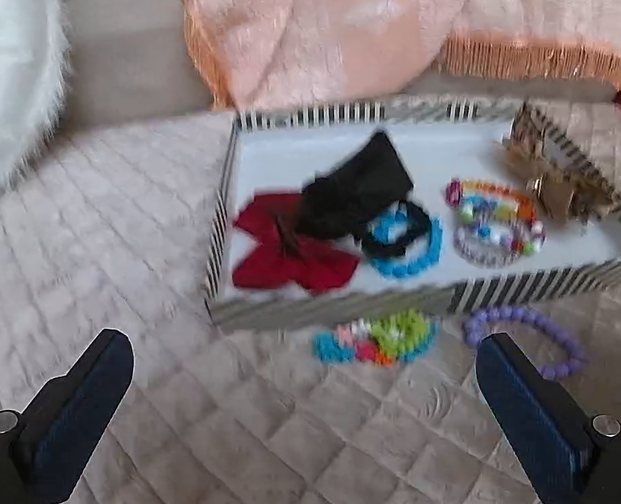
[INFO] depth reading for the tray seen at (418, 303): 23.7 centimetres
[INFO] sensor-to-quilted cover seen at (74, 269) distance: 30.1 centimetres
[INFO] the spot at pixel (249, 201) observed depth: 32.0 centimetres
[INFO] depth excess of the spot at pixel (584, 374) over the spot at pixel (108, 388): 12.0 centimetres
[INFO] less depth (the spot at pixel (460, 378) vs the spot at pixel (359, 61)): the spot at pixel (460, 378)
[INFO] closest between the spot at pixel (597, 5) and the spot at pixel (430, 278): the spot at pixel (430, 278)
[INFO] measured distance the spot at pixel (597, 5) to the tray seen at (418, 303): 51.0 centimetres
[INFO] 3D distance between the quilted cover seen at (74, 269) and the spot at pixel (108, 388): 25.4 centimetres
